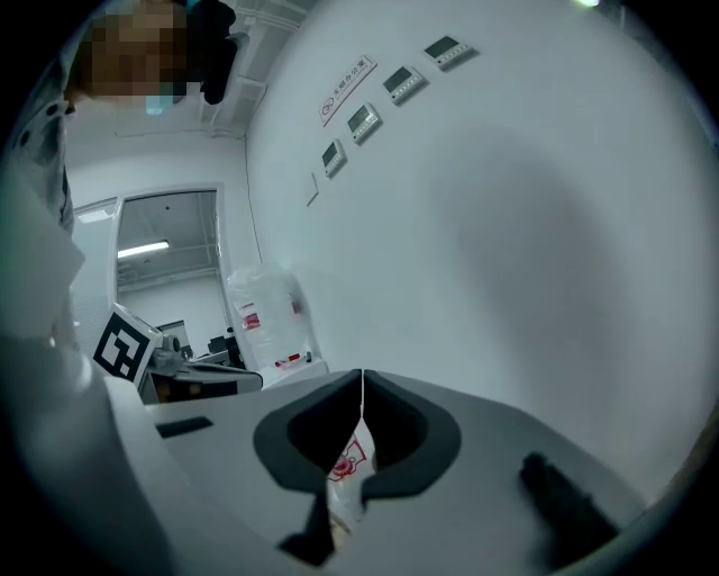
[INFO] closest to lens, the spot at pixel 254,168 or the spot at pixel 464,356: the spot at pixel 464,356
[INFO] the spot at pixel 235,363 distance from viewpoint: 105.9 inches
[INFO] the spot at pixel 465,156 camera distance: 8.2 inches
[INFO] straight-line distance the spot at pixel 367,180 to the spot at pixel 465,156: 8.5 inches
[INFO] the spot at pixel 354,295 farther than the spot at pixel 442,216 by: 8.0 inches
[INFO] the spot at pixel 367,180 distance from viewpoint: 14.0 inches
